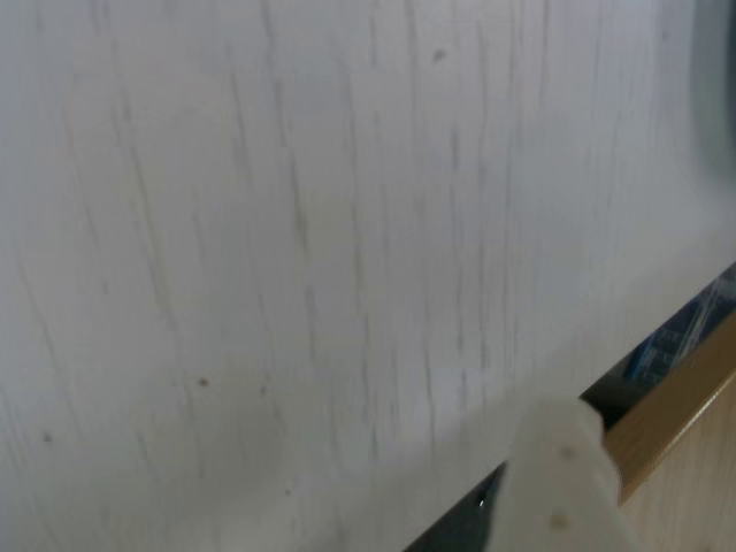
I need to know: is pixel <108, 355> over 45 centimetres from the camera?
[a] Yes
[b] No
[b] No
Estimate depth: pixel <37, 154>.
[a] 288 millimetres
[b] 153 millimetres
[b] 153 millimetres
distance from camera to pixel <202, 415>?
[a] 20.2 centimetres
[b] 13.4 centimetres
[a] 20.2 centimetres
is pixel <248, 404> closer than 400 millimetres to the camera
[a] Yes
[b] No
[a] Yes
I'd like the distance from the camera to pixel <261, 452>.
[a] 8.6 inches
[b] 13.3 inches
[a] 8.6 inches
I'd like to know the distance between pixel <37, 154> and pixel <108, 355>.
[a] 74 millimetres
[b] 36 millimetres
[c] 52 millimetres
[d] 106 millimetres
[c] 52 millimetres
